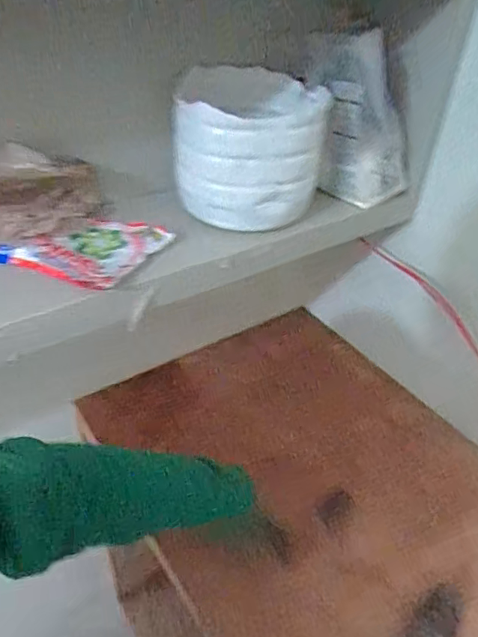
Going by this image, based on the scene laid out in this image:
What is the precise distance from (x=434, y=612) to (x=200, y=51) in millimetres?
662

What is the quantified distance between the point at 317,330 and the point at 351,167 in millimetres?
346

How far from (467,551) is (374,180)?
491 millimetres

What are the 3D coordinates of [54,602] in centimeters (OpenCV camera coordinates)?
(-44.0, 67.7, 122.0)

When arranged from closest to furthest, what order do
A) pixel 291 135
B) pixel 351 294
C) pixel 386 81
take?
pixel 291 135 < pixel 386 81 < pixel 351 294

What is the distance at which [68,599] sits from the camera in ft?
4.01

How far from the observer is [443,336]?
0.94 m

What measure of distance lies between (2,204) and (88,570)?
102.5cm

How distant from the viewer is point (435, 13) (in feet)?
1.90

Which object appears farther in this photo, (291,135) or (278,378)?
(278,378)

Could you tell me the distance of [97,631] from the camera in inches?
47.65

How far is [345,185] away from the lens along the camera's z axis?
0.65 metres

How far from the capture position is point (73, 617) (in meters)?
1.22

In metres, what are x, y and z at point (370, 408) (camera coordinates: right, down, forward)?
(0.210, 0.144, 0.818)

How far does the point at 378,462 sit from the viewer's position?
75.5 centimetres

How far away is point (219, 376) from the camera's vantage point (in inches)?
32.82

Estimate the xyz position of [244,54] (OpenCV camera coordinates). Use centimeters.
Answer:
(0.6, -30.3, 58.9)

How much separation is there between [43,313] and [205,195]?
21.7cm

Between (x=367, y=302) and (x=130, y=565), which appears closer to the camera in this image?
(x=367, y=302)

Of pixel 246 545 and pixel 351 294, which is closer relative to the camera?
pixel 246 545

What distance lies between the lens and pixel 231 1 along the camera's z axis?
0.48 m

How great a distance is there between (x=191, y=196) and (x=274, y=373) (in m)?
0.38

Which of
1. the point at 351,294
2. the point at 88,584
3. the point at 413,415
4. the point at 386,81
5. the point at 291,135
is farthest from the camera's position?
the point at 88,584
